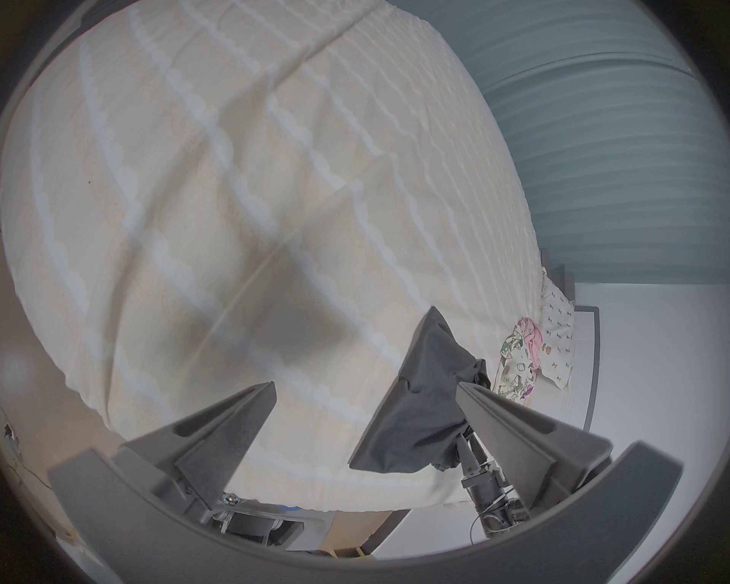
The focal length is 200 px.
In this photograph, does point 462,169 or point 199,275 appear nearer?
point 199,275

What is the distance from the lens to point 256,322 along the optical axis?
0.135 metres

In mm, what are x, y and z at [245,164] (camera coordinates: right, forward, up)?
(-91, 123, 99)

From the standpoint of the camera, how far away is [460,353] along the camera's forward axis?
269 millimetres

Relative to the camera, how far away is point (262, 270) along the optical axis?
138 mm

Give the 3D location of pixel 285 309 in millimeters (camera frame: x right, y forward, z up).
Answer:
(-61, 149, -14)

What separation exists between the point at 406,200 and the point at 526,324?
69.4 cm

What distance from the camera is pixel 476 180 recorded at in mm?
384

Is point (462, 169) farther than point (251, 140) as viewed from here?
Yes

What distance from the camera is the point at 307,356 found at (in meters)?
0.160

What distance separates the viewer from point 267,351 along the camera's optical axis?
0.139 meters

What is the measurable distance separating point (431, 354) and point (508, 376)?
16.89 inches

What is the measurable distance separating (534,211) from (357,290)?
5.476 feet

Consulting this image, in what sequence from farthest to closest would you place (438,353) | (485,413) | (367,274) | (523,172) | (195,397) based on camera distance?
(523,172) → (438,353) → (367,274) → (195,397) → (485,413)

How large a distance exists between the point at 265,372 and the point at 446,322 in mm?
230

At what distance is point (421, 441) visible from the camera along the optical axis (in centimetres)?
23.7

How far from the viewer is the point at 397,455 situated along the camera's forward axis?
0.695 ft

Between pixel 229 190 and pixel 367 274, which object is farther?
pixel 367 274

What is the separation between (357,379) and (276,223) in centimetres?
16.3

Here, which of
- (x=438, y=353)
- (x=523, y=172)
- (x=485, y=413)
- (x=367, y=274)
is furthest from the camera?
(x=523, y=172)

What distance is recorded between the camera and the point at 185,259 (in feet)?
0.337

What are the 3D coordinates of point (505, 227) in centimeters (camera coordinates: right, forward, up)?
(43.8, 51.0, 20.1)

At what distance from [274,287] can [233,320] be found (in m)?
0.039
